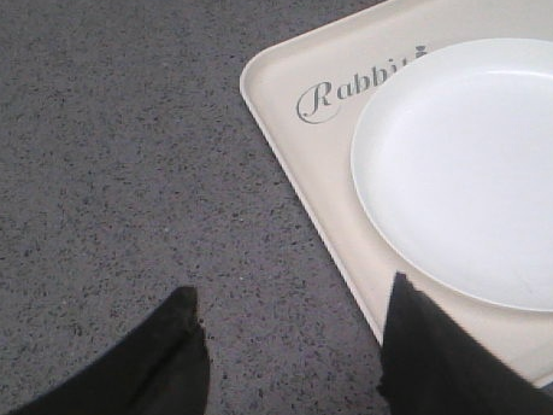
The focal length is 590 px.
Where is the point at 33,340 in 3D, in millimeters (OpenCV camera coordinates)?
(-128, 70, 321)

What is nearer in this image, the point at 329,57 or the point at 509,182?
the point at 509,182

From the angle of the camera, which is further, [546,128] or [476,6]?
[476,6]

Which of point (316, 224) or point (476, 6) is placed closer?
point (316, 224)

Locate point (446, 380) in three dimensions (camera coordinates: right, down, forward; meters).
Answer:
(0.026, 0.026, 0.090)

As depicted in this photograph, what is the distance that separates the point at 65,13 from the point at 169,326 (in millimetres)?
440

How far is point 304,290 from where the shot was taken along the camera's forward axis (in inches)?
12.42

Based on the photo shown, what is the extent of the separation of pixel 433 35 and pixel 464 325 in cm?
21.2

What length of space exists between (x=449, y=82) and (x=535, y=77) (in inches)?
2.08

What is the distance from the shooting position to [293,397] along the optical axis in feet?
0.94

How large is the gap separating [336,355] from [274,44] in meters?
0.23

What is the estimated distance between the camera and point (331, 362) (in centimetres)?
29.3

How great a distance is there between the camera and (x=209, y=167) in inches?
14.55

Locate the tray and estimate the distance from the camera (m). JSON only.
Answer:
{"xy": [311, 190], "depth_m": 0.347}

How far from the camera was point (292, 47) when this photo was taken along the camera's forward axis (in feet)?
1.33

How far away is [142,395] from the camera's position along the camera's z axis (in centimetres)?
8.1

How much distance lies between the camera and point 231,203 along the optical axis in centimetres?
35.3

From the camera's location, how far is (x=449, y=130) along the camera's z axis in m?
0.36
